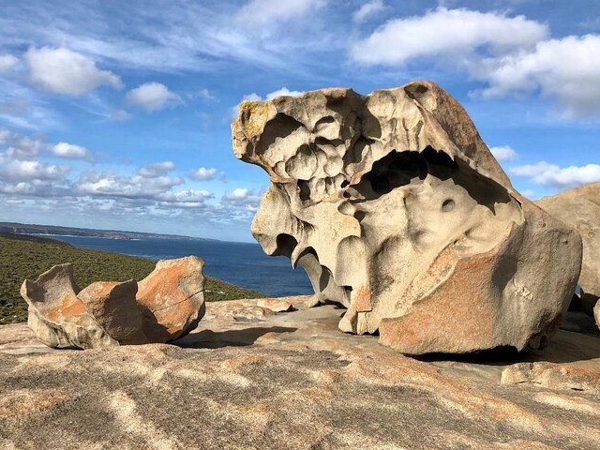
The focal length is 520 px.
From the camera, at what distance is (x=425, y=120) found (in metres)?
9.92

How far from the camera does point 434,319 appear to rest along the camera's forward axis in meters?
8.55

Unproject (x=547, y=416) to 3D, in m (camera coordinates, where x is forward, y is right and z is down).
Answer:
(5.44, 2.60, 2.01)

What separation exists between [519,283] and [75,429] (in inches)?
282

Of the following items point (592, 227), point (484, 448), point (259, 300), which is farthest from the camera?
point (259, 300)

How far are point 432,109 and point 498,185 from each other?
2.06m

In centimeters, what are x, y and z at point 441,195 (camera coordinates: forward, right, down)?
(1030, 280, -59)

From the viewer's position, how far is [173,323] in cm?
944

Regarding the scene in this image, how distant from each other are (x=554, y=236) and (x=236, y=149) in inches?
277

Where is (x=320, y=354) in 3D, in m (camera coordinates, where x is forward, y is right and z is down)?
(8.00, 0.31, 2.00)

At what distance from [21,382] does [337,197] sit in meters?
7.28

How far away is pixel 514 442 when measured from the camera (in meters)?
4.61

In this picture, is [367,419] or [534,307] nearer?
[367,419]

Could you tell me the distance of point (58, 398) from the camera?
5.23 meters

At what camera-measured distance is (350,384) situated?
6.09 meters

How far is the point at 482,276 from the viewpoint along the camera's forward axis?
27.7ft

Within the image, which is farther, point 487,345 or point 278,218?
point 278,218

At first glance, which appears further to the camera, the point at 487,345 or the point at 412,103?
the point at 412,103

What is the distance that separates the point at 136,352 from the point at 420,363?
4024mm

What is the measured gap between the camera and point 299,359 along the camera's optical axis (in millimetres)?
7360

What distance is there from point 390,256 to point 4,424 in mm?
7334

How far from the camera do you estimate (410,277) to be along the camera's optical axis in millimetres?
9851

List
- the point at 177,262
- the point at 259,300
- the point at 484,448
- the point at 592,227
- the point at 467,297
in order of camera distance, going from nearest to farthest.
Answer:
the point at 484,448 < the point at 467,297 < the point at 177,262 < the point at 592,227 < the point at 259,300
